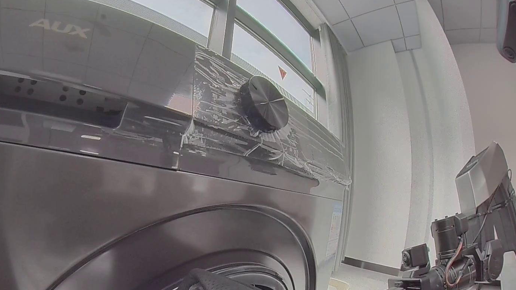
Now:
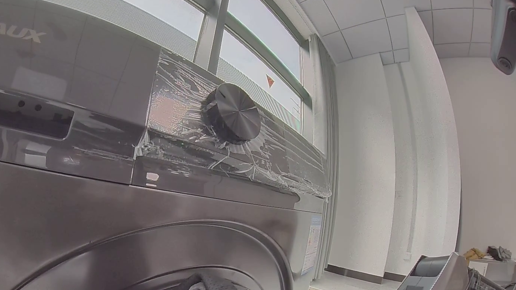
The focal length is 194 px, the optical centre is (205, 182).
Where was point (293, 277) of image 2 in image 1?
[316, 263]
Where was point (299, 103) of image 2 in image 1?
[312, 93]
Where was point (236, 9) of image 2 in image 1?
[245, 2]
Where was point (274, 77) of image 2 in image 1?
[287, 68]
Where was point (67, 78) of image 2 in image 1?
[116, 71]
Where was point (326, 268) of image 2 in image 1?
[343, 260]
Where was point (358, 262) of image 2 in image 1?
[375, 253]
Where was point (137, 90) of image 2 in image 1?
[179, 83]
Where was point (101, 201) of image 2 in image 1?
[151, 187]
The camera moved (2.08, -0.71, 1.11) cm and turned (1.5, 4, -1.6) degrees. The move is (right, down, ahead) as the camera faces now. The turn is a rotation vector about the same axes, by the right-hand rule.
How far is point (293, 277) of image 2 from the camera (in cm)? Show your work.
Same point in image 1: (316, 263)
Lens distortion: too large to triangulate
Depth by eye ≈ 28.5 cm
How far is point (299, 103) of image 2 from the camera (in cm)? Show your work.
Same point in image 1: (312, 93)
Lens distortion: too large to triangulate
Depth by eye ≈ 193.7 cm
